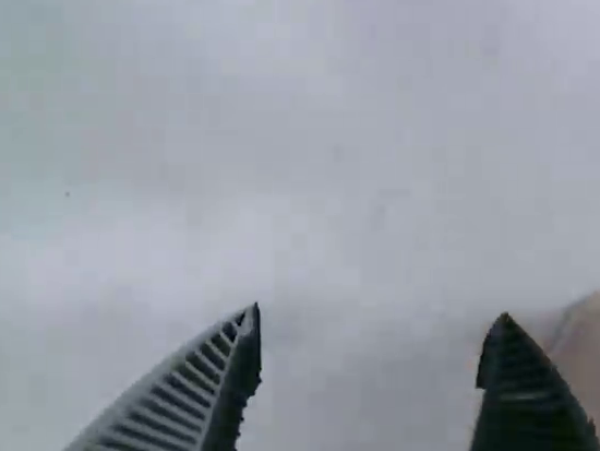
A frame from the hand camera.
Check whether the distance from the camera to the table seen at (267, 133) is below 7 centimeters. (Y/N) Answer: N
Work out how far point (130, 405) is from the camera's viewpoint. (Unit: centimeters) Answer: 8.9
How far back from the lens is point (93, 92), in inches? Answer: 6.1
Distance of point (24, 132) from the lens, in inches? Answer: 6.1
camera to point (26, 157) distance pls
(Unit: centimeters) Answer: 15.5
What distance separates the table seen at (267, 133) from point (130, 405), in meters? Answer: 0.097
